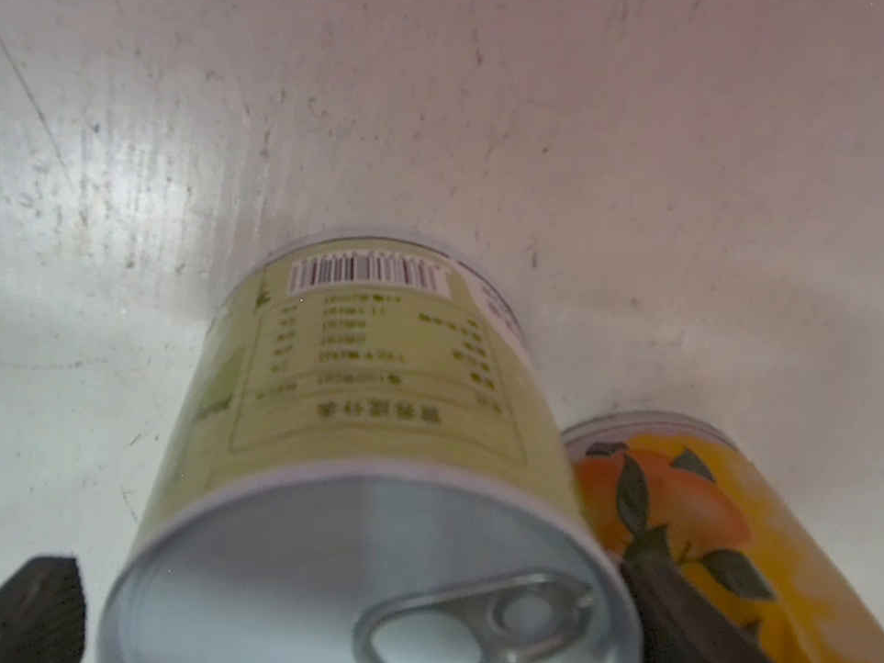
Q: which closer to fingertip, the orange can @ x=747, y=554 or the pull-tab @ x=471, y=635
A: the pull-tab
